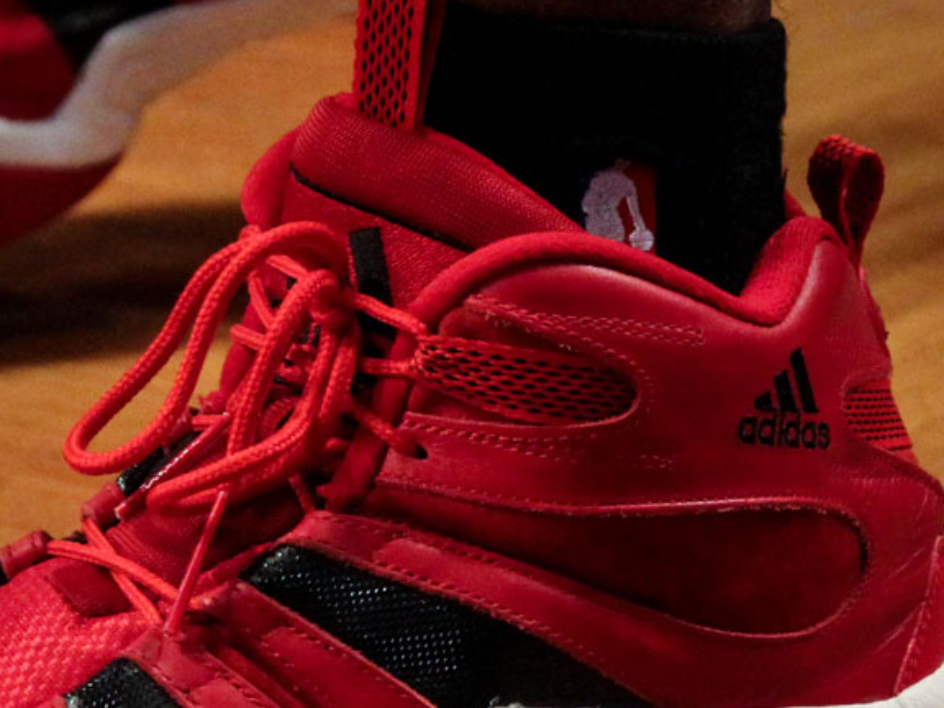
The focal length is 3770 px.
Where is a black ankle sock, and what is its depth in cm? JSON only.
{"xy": [628, 122], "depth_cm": 71.7}
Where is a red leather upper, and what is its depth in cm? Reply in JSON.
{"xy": [272, 685], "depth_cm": 71.7}
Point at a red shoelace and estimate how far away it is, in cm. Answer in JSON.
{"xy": [220, 433], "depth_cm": 73.6}
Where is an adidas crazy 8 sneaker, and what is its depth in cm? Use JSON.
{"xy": [299, 705], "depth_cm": 71.7}
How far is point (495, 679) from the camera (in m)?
0.713
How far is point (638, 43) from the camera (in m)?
0.713
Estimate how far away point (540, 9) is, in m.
0.718
